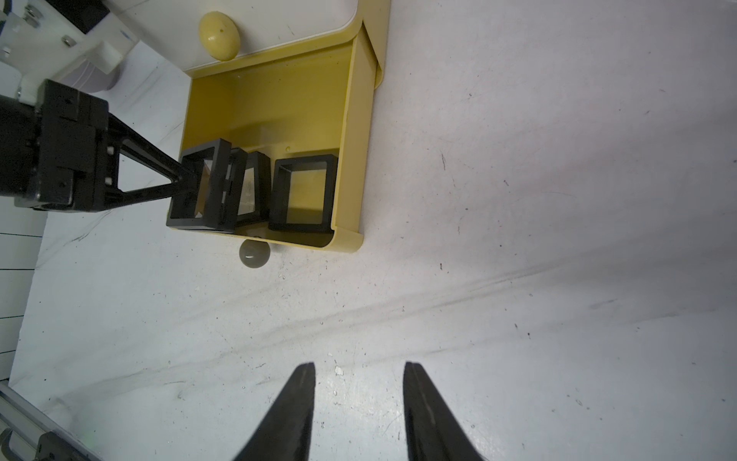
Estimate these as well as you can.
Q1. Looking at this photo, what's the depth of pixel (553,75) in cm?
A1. About 20.7 centimeters.

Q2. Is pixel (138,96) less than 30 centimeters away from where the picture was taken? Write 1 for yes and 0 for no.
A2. 0

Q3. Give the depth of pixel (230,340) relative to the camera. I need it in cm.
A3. About 28.7 centimeters.

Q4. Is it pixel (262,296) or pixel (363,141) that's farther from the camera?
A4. That's pixel (262,296).

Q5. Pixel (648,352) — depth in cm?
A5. Roughly 16.5 centimeters from the viewpoint.

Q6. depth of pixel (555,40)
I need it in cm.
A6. The depth is 21.0 centimeters.

